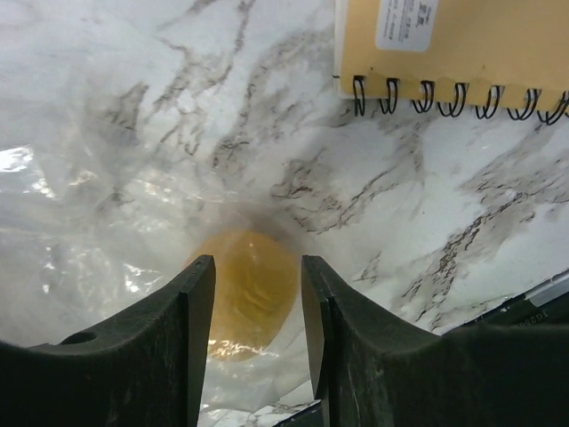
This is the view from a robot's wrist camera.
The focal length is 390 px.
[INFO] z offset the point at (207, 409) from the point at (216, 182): 9 cm.
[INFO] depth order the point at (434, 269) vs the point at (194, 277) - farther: The point at (434, 269).
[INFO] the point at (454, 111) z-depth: 16 cm.
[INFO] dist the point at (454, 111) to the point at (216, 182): 11 cm.
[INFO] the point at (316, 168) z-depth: 18 cm.
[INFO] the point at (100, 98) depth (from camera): 19 cm.
